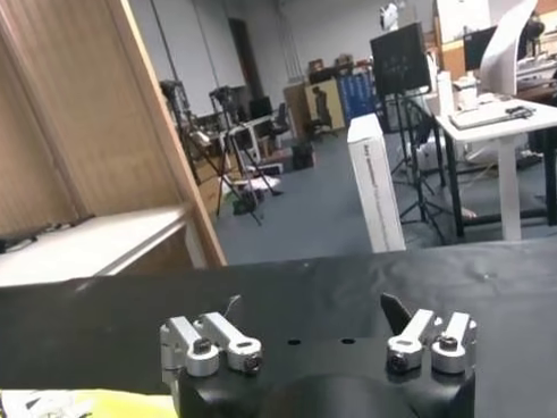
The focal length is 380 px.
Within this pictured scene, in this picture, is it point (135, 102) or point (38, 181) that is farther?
point (38, 181)

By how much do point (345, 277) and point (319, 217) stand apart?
2763mm

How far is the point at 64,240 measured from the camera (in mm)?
1420

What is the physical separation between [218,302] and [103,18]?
1465 millimetres

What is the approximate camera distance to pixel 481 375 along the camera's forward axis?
0.346 m

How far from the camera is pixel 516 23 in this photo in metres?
2.003

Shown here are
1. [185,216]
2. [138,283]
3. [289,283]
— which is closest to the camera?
[289,283]

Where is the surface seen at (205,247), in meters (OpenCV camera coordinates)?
(-0.281, 0.148, 1.465)

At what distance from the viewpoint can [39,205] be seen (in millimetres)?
2202

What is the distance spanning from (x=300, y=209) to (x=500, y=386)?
336.9 cm

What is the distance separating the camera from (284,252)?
285.8 cm

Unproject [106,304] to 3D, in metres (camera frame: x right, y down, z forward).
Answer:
(-0.338, 0.189, 0.742)

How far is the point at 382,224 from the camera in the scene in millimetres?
1271

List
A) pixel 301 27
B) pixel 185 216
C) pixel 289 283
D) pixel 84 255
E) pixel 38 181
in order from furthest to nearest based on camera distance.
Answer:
1. pixel 301 27
2. pixel 38 181
3. pixel 185 216
4. pixel 84 255
5. pixel 289 283

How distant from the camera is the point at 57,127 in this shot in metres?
1.749

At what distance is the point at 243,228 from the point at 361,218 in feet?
3.862

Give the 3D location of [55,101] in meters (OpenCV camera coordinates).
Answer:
(-0.996, -0.478, 1.709)

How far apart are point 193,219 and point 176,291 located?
77.6 cm

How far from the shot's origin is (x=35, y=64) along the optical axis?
167.0 centimetres

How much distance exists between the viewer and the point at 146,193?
1.792m

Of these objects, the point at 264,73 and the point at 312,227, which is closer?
the point at 312,227

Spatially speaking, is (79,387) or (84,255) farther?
(84,255)

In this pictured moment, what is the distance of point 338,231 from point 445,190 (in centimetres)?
95.4
